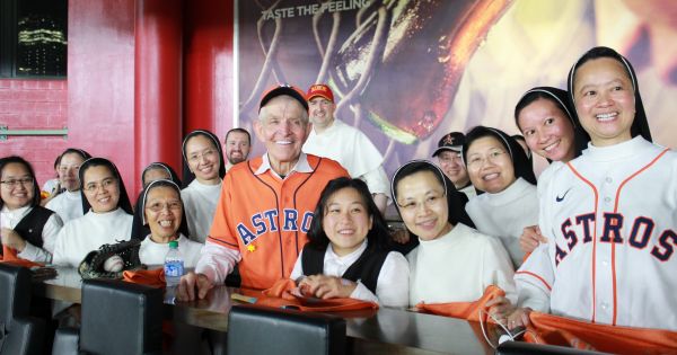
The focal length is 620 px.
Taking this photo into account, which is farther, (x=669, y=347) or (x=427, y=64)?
(x=427, y=64)

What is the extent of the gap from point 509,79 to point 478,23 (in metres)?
0.57

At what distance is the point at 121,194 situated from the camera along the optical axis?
3.66 m

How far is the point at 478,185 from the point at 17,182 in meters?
2.80

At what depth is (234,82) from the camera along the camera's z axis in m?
6.85

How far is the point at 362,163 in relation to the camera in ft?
17.3

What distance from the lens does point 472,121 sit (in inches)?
215

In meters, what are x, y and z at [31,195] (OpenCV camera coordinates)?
(-1.92, 0.11, 3.86)

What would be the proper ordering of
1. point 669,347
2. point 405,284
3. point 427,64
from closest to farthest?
point 669,347, point 405,284, point 427,64

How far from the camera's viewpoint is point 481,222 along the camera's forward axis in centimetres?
301

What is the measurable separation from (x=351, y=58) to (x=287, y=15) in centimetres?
95

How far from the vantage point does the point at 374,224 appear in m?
2.44

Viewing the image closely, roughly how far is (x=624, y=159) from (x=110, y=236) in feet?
9.05

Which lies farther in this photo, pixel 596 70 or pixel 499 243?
pixel 499 243

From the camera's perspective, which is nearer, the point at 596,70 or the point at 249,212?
the point at 596,70

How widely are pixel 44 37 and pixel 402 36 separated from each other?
4.58 m

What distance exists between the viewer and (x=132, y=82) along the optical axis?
7.14 meters

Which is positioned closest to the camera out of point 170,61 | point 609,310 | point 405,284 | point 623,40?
point 609,310

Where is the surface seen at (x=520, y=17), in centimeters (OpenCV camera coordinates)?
(153, -135, 519)

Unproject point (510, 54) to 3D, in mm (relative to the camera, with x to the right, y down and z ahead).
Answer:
(1460, -1043, 5238)

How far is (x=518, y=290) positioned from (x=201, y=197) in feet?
7.50

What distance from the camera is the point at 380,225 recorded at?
243 centimetres

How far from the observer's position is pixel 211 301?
208 cm
